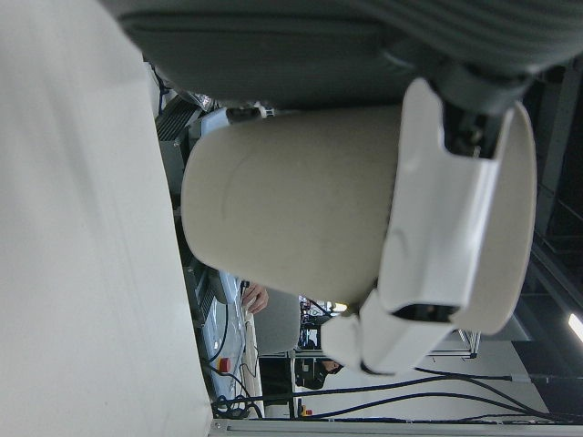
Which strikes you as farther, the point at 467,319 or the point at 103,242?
the point at 103,242

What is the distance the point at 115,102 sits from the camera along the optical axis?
0.362 meters

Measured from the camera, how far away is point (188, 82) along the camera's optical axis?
0.298 feet

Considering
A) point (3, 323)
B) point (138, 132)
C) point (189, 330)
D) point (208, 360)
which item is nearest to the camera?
point (3, 323)

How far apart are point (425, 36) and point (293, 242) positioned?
6.2 centimetres

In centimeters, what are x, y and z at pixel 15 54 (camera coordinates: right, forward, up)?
(-16.4, 24.8, 9.6)

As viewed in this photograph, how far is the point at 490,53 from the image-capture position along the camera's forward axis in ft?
0.202

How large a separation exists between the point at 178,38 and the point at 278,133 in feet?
0.148

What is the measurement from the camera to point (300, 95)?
0.096 metres

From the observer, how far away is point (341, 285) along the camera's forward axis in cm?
10.7

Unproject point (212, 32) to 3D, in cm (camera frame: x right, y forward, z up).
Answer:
(-1.4, 7.5, 3.3)

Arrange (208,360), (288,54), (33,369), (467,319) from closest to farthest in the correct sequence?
(288,54) → (467,319) → (33,369) → (208,360)

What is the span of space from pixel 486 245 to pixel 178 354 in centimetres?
46.4

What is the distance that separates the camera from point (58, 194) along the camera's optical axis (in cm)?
28.5

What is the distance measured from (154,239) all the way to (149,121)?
0.121 metres

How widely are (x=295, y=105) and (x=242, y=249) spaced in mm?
43

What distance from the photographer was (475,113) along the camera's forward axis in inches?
2.84

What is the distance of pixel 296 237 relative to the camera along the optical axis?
0.360 feet

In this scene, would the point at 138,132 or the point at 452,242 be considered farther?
the point at 138,132

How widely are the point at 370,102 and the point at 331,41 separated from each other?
0.100 ft

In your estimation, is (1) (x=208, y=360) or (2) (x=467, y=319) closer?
(2) (x=467, y=319)

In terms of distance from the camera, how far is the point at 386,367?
103 millimetres

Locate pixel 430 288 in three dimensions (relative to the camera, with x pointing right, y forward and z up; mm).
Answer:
(27, 82, -14)
